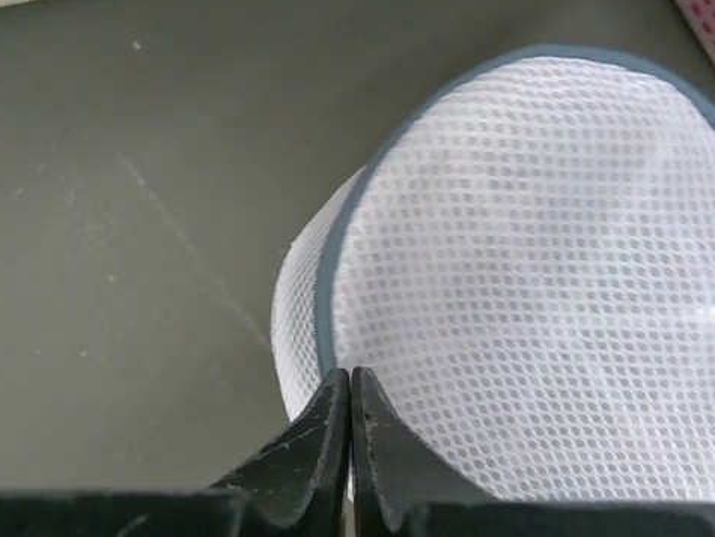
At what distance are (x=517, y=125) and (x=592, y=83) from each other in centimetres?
2.6

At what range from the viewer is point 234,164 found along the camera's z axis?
30.4 cm

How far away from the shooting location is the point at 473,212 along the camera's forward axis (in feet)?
0.553

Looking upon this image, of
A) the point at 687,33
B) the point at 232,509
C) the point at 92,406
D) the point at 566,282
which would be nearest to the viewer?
the point at 232,509

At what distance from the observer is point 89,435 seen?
11.42 inches

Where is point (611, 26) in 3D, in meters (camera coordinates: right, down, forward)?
(0.134, -0.128, 0.314)

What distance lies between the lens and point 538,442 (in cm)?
18.1

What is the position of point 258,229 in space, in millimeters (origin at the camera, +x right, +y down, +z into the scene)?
(-50, -19, 301)

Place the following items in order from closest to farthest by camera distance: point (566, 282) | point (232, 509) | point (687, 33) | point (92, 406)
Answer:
1. point (232, 509)
2. point (566, 282)
3. point (92, 406)
4. point (687, 33)

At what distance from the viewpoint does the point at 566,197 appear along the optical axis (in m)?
0.171

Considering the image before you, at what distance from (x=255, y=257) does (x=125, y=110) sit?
0.330 feet

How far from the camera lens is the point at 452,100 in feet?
0.524

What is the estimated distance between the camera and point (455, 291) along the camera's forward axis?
173 mm

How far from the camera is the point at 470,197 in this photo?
0.547 ft

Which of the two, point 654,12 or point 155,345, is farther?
point 654,12

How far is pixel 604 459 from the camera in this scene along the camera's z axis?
183mm

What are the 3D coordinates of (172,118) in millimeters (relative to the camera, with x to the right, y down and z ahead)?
(-94, -76, 306)

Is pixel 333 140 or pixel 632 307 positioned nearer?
pixel 632 307

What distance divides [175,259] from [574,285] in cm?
19.9

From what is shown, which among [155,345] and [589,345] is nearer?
[589,345]

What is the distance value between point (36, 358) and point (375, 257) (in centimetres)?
21.8

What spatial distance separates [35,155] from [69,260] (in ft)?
0.186

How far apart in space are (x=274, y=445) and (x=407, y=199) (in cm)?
8.6
